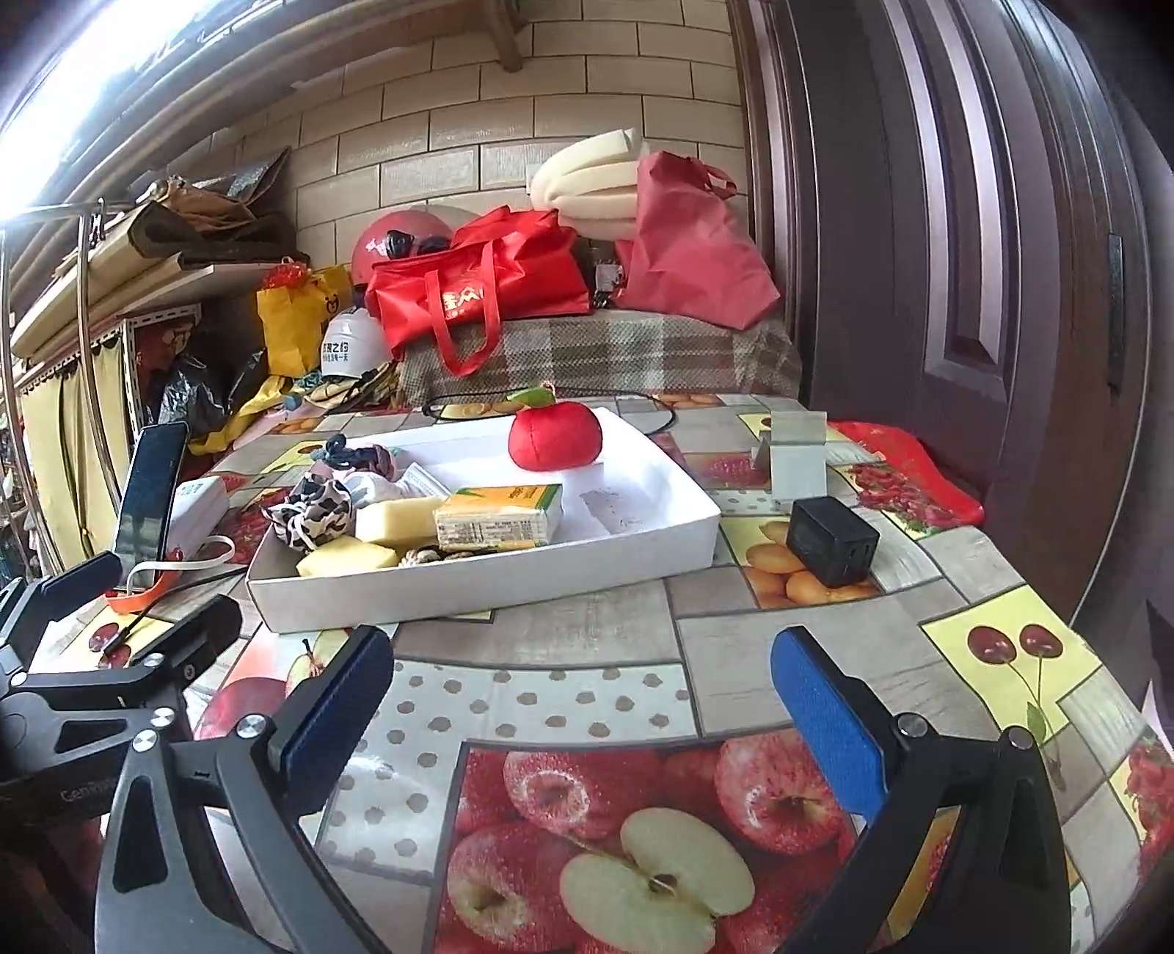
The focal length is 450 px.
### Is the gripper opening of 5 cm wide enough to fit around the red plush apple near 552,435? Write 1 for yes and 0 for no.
0

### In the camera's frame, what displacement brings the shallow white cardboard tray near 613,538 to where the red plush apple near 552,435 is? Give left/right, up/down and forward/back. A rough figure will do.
Left by 4 cm, then up by 6 cm, then forward by 5 cm.

